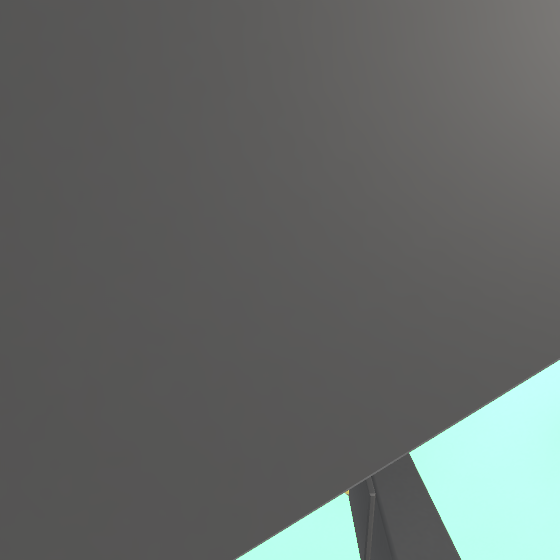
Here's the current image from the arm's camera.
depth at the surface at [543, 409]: 10.7 cm.
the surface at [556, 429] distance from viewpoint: 10.9 cm.
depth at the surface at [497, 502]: 11.6 cm.
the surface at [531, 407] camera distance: 10.6 cm.
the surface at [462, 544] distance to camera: 12.1 cm.
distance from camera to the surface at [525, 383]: 10.4 cm.
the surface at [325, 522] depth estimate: 11.7 cm.
